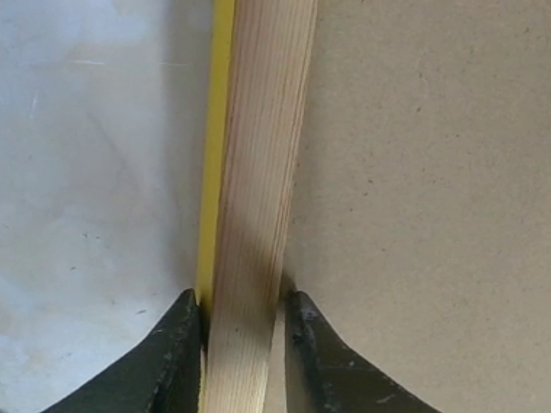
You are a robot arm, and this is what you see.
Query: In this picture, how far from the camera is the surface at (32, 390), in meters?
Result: 0.156 meters
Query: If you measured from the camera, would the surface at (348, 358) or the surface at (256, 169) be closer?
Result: the surface at (348, 358)
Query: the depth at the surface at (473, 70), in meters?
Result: 0.143 meters
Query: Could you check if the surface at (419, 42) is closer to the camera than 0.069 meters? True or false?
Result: false
